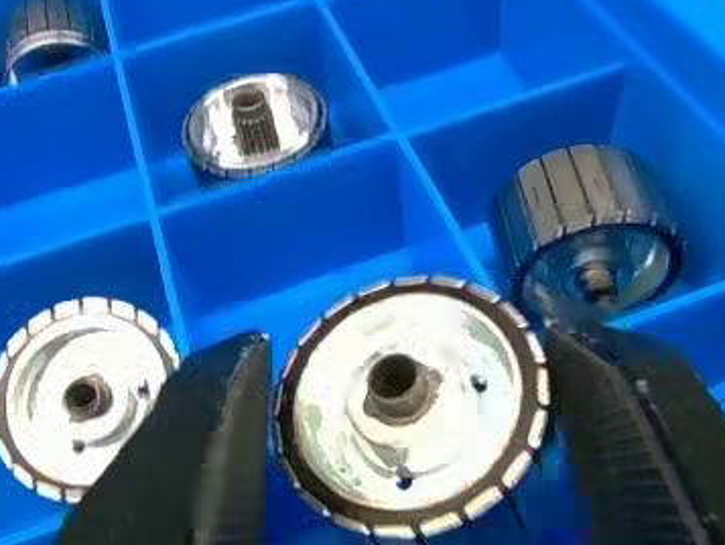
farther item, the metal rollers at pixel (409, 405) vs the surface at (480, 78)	surface at (480, 78)
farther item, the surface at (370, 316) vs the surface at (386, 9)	surface at (386, 9)
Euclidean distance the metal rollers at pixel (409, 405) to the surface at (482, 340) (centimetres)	1.5
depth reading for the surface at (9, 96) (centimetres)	18.1
